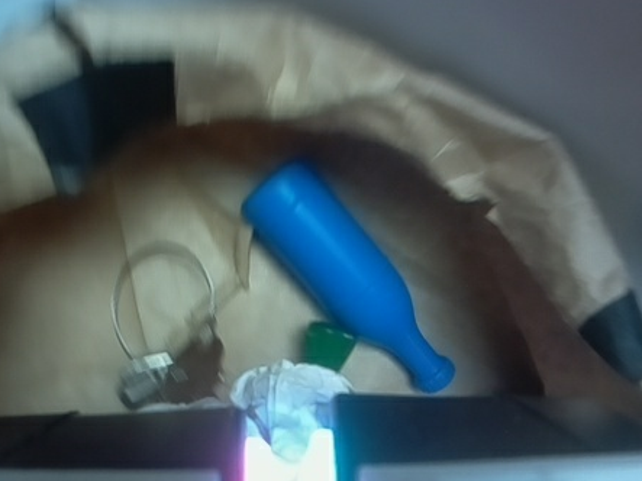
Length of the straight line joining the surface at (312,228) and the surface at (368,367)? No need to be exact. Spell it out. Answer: Seven centimetres
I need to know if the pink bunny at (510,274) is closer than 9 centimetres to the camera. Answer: Can't see any pink bunny
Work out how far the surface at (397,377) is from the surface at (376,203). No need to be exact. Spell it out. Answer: Eight centimetres
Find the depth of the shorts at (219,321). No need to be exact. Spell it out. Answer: Shorts not found
